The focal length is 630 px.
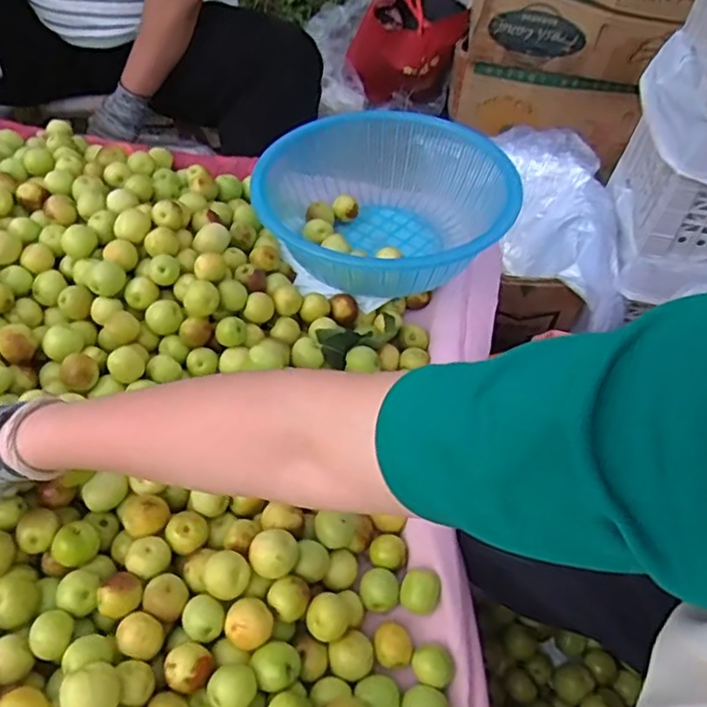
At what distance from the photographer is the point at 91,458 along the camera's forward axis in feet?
1.24

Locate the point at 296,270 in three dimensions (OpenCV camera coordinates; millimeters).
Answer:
(-65, -94, 705)

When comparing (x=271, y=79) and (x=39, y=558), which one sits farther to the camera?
(x=271, y=79)

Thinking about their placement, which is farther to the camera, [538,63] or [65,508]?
[538,63]

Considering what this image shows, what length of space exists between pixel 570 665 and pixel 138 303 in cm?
57.4

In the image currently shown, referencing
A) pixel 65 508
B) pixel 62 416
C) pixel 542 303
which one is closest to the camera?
pixel 62 416

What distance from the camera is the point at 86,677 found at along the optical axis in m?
0.40

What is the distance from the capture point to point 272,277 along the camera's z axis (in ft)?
2.17

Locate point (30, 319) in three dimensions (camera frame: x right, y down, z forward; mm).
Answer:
(-314, -34, 592)

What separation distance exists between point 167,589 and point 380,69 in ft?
5.13

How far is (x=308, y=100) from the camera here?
3.282 ft

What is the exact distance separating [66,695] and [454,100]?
160.8cm

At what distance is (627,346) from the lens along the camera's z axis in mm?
234

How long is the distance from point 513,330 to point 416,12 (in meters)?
0.99

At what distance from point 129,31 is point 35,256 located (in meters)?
0.63

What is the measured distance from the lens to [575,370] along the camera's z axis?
24.3 centimetres

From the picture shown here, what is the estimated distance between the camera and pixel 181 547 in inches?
19.40

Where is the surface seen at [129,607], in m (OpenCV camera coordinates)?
(-0.163, 0.183, 0.455)

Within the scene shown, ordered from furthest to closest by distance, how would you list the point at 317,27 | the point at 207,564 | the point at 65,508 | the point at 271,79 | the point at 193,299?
the point at 317,27
the point at 271,79
the point at 193,299
the point at 65,508
the point at 207,564

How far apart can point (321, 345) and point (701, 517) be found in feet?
1.45

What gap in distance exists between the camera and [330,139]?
0.77m

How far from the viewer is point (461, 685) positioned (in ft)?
1.58

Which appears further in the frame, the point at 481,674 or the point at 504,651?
the point at 504,651
